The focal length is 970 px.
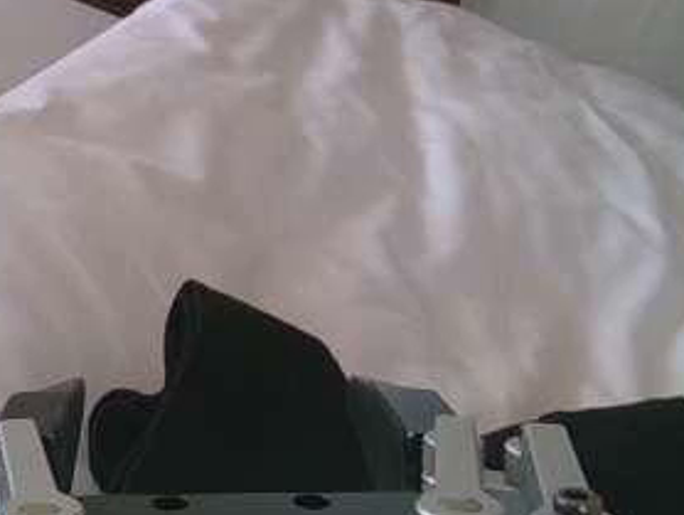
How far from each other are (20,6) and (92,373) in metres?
1.21

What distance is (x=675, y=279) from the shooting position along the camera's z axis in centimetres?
68.6

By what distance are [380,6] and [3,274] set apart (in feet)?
3.68

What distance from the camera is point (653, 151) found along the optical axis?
1.11 metres

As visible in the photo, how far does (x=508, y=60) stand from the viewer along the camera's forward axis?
4.127 feet

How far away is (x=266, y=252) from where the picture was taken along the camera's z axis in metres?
0.46

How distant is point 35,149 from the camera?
1.300ft

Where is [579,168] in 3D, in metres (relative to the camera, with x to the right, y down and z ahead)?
(0.193, -0.075, 0.850)

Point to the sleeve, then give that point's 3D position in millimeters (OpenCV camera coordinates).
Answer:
(230, 351), at (-30, 25, 260)

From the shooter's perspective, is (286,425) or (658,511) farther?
(658,511)

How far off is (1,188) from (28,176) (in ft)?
0.07

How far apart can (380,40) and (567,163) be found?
0.33 m

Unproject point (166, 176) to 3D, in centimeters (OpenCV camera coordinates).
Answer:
(-8.3, -3.8, 45.1)

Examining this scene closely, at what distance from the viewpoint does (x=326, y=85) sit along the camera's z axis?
31.42 inches

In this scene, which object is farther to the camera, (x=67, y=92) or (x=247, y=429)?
(x=67, y=92)

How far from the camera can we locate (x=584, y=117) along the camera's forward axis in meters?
1.10

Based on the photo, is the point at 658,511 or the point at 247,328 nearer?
the point at 247,328

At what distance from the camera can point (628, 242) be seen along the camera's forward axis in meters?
0.72
